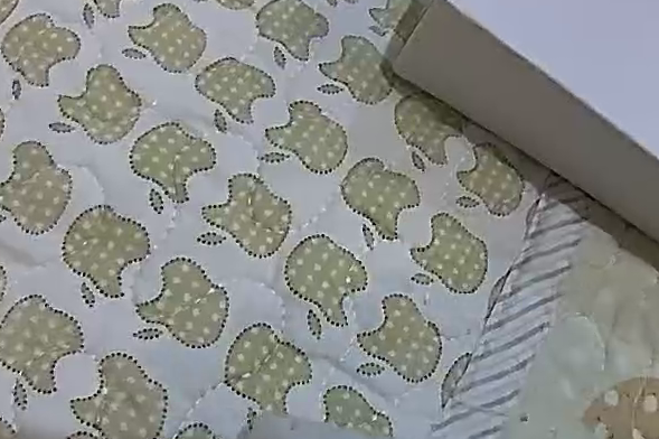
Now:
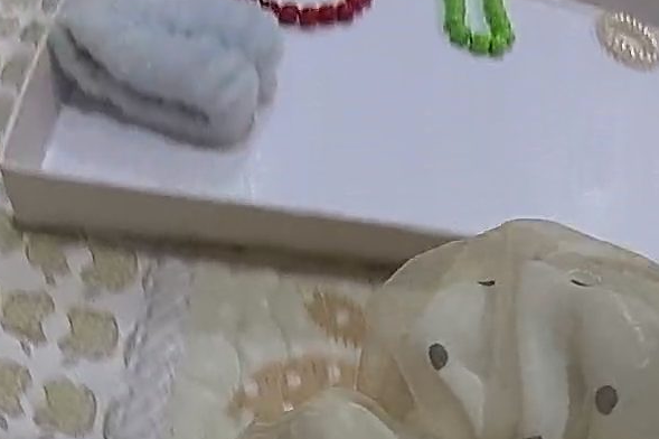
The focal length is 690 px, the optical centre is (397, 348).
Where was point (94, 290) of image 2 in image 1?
[469, 201]
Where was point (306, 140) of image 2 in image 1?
out of view
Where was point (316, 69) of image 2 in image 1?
out of view
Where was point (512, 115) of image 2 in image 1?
out of view
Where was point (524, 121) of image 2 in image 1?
out of view
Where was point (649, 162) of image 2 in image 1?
out of view
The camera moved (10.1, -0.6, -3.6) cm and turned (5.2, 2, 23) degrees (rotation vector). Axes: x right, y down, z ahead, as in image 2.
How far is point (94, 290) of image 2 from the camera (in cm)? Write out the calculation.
Same point in image 1: (469, 201)
Lens distortion: too large to triangulate
Depth by eye ≈ 21.5 cm
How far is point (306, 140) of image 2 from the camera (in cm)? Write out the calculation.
Same point in image 1: out of view, so can't triangulate
Depth by eye ≈ 26.0 cm
